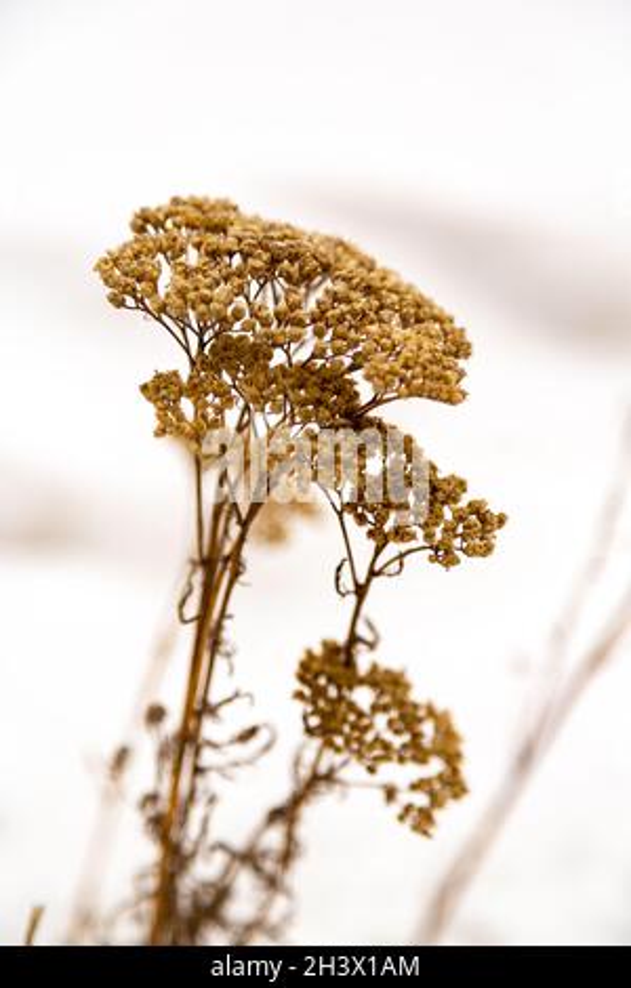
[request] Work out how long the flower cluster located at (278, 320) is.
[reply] 6.2 cm
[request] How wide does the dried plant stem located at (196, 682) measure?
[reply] 0.4 cm
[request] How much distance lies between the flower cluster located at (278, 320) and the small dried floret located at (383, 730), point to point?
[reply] 7.8 cm
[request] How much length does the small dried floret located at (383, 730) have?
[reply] 3.7 cm
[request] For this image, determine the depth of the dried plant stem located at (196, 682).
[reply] 26.2 cm
